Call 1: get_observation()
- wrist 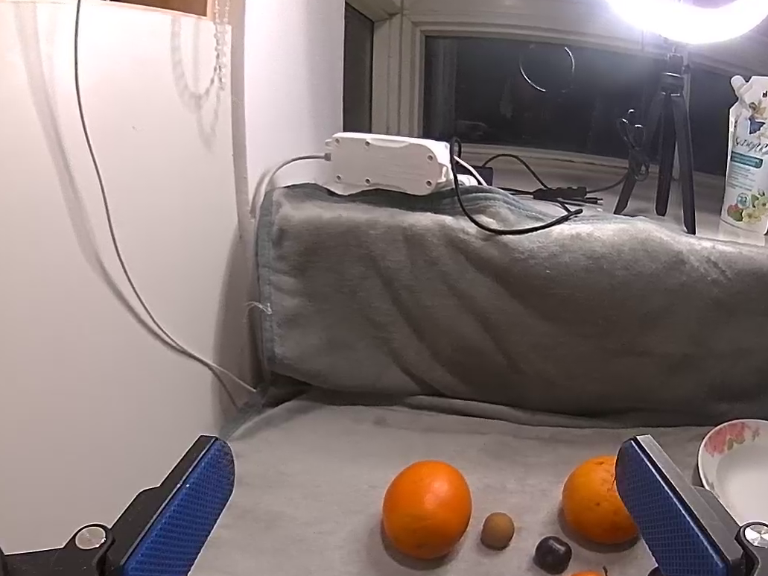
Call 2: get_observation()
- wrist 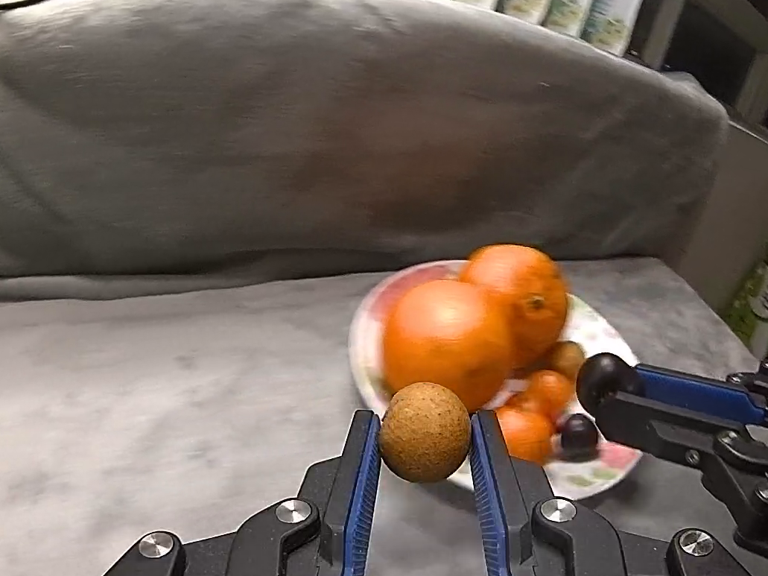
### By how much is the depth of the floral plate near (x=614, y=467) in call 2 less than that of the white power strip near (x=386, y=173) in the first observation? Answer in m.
0.22 meters

